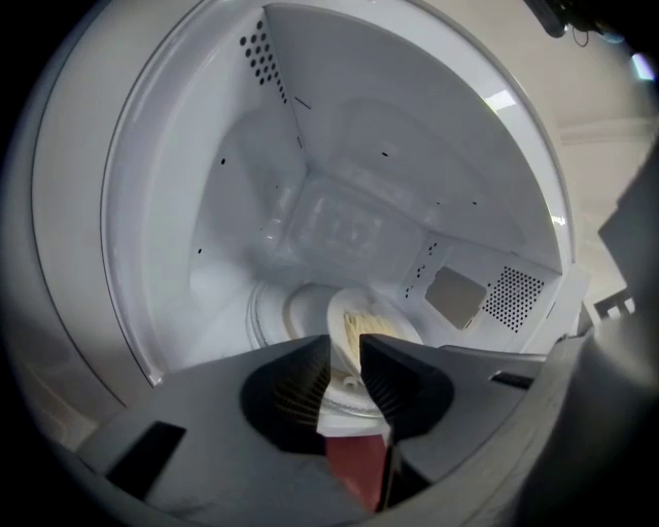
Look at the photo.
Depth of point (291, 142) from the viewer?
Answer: 124 millimeters
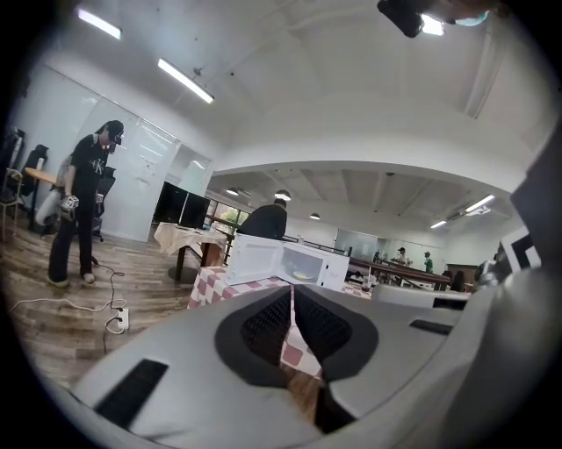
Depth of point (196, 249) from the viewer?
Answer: 3154 millimeters
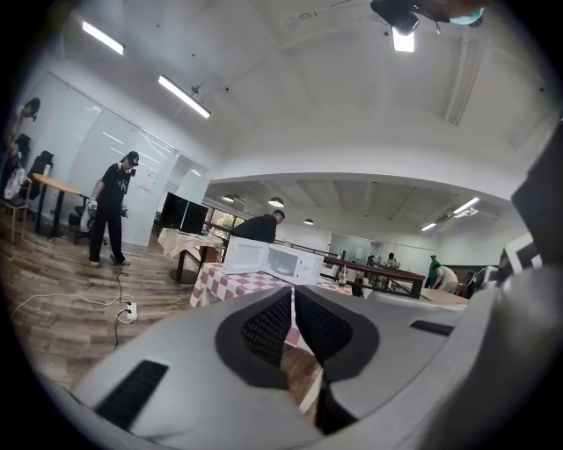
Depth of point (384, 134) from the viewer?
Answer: 1428 millimeters
